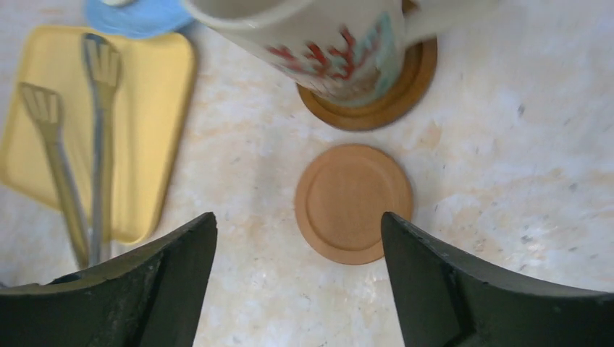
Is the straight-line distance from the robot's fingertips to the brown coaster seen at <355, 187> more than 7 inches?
No

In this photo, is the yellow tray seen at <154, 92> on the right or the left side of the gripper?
left

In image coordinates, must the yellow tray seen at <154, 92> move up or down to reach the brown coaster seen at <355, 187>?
down

